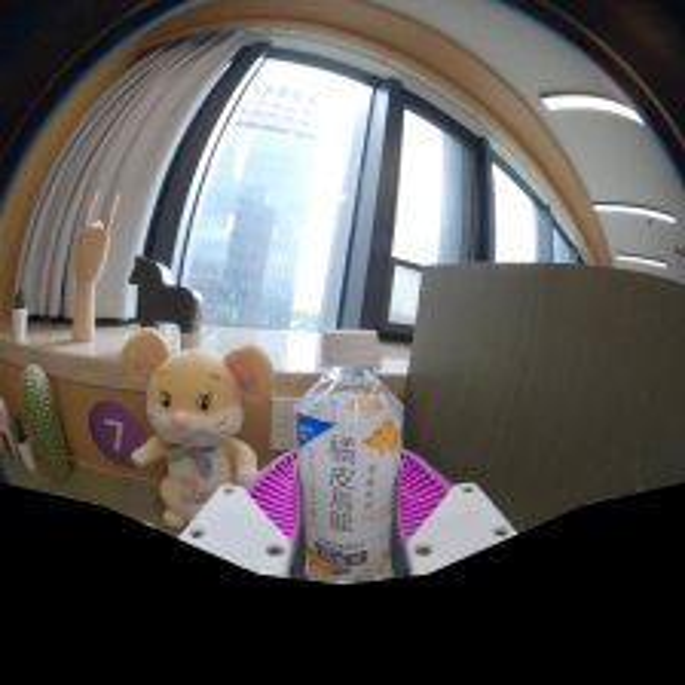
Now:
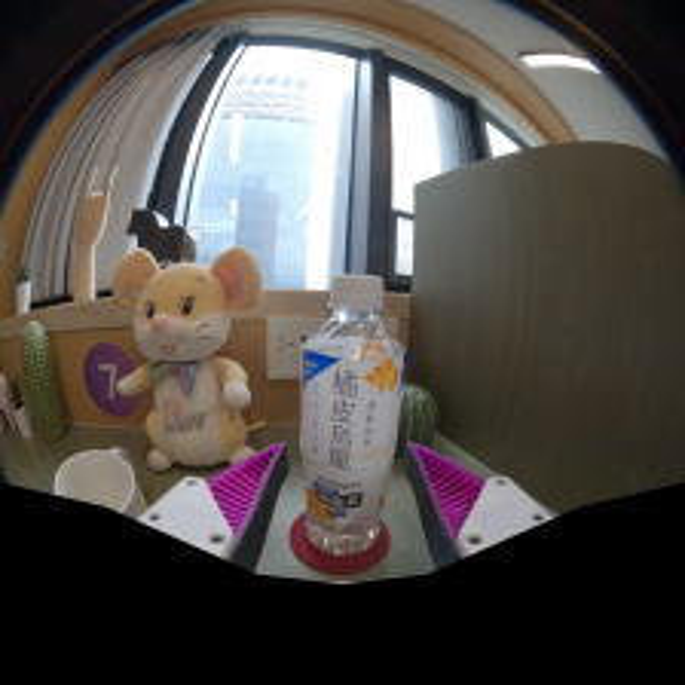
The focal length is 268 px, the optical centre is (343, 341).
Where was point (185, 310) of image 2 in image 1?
[203, 407]
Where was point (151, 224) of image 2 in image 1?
[155, 278]
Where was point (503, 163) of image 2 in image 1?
[520, 272]
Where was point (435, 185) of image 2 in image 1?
[443, 274]
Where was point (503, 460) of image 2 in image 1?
hidden
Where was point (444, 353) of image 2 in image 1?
[433, 435]
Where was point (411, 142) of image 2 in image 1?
[417, 184]
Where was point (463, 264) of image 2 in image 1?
[462, 362]
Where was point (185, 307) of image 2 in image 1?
[203, 404]
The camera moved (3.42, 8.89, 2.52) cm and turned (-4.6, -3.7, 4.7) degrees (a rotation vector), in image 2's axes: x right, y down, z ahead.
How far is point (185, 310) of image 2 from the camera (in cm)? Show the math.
In image 1: (203, 407)
Lens distortion: too large to triangulate
Depth by eye ≈ 23.4 cm
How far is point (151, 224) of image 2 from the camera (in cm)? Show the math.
In image 1: (155, 278)
Lens distortion: too large to triangulate
Depth by eye ≈ 31.7 cm
